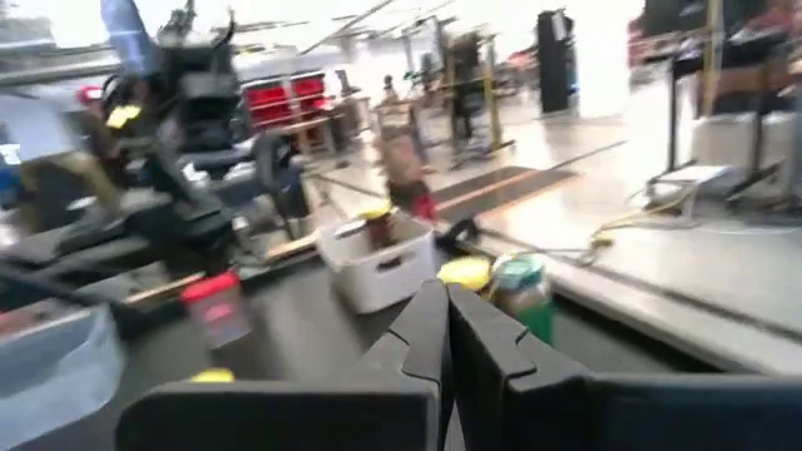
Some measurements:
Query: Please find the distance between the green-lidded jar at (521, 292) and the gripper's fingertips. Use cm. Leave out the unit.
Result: 29.0
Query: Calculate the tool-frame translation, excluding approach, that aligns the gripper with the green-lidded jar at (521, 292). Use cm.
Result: right: 9.6, then down: 13.3
